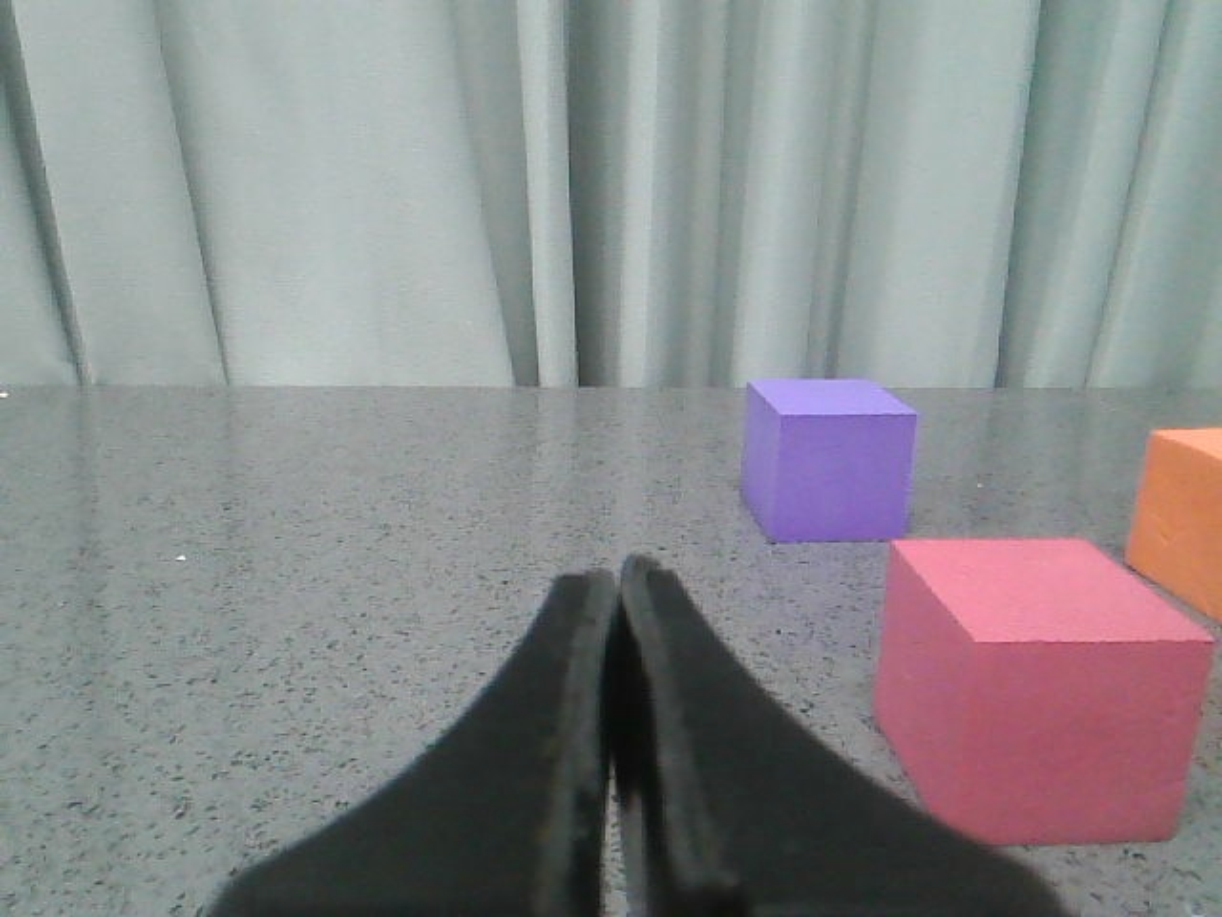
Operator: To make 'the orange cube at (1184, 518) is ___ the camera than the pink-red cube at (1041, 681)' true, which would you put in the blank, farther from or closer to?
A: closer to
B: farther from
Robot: B
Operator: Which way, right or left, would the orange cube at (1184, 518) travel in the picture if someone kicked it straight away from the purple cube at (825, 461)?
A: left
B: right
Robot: B
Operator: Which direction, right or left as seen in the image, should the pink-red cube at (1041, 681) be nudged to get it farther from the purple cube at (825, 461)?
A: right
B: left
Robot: A
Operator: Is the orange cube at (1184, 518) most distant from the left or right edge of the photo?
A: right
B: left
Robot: B
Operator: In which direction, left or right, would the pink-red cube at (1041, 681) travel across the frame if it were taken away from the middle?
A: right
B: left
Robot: A
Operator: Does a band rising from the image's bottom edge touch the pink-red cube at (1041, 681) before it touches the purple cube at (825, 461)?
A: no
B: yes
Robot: B
